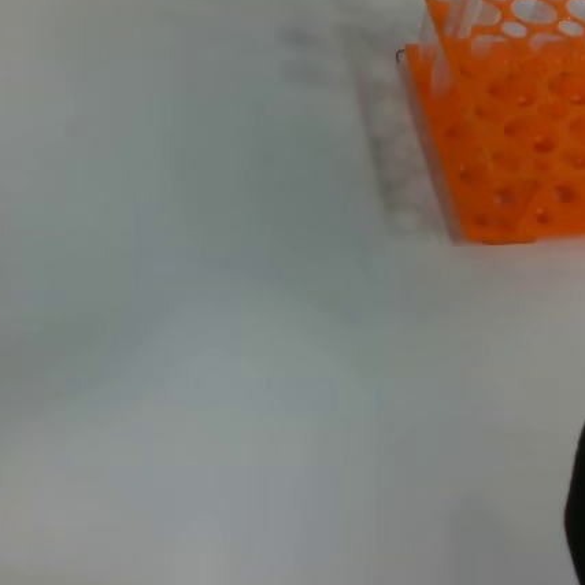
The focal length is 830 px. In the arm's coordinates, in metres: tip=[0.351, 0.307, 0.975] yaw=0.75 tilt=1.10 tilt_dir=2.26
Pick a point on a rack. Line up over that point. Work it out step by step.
Rack: at (550, 119)
Going straight down, the gripper lands: below the image
Error right in the image: about 0.150 m
Error up in the image: about 0.244 m
Image right, in the arm's axes = (cos(yaw), sin(yaw)) = (cos(0.75), sin(0.75)) = (0.732, 0.682)
Image up, in the arm's axes = (-sin(yaw), cos(yaw)) = (-0.682, 0.732)
Move = error right * image right + error up * image up = 0.150 * (0.732, 0.682) + 0.244 * (-0.682, 0.732) = (-0.057, 0.281) m
Target = tip + move = (0.351, 0.307) + (-0.057, 0.281) = (0.294, 0.588) m
Distance to move = sqrt((-0.057)^2 + 0.281^2) = 0.287 m
Lined up already (within 0.02 m)? 0.287 >= 0.02, so no
